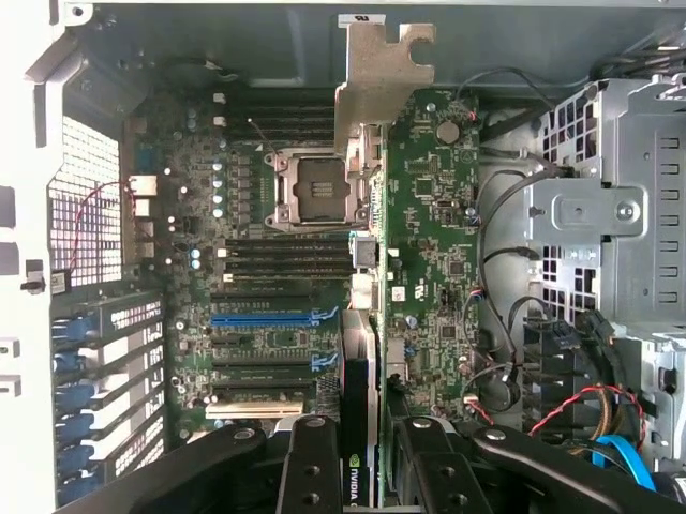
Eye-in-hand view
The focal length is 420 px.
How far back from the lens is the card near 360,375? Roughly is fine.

13 centimetres, roughly.

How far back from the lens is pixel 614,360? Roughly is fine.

30 centimetres, roughly.

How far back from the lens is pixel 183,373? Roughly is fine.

38 centimetres, roughly.

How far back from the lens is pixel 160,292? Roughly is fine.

37 centimetres, roughly.

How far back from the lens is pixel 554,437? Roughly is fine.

31 centimetres, roughly.

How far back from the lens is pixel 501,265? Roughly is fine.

40 centimetres, roughly.

